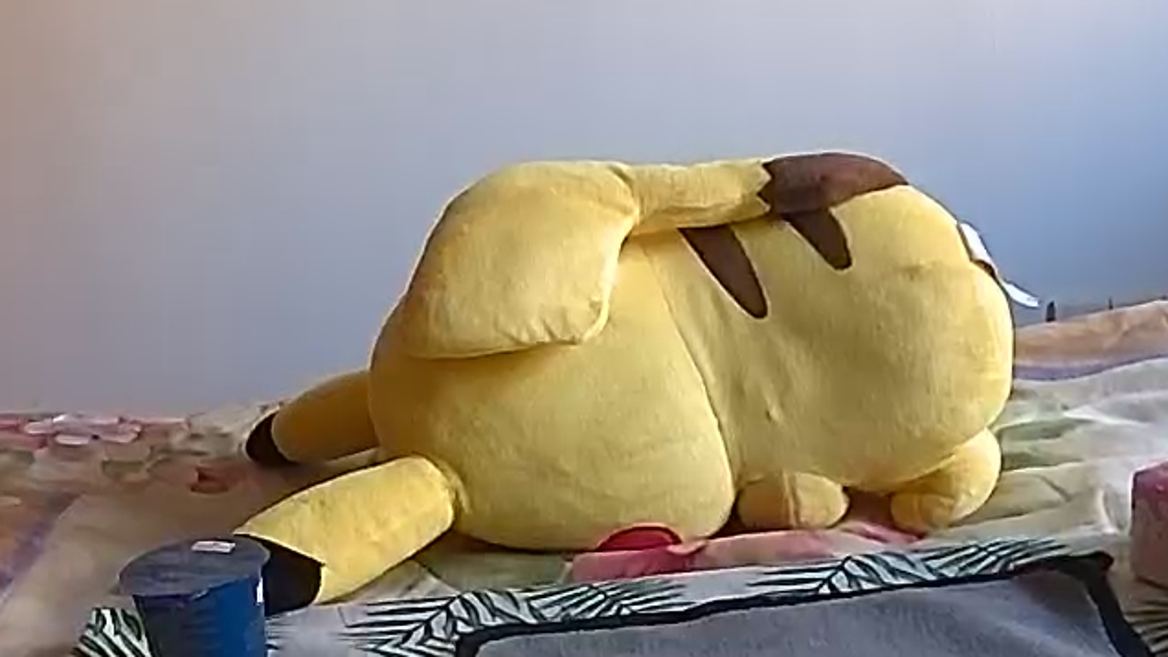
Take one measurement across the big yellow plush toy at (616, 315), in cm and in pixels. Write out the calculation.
Actual size ≈ 20.6 cm
Edges: (599, 163), (640, 523)
Size in pixels = √((640 − 599)² + (523 − 163)²) = 362 px
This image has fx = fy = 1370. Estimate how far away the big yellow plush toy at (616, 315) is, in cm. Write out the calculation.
Distance = focal length × actual size / size in pixels = 1370 × 20.6 / 362 = 78.0 cm
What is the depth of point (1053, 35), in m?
1.691
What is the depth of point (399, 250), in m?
1.752
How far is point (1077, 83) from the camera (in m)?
1.712
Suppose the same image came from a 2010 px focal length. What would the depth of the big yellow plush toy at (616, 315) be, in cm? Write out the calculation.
Distance = focal length × actual size / size in pixels = 2010 × 20.6 / 362 = 114.4 cm
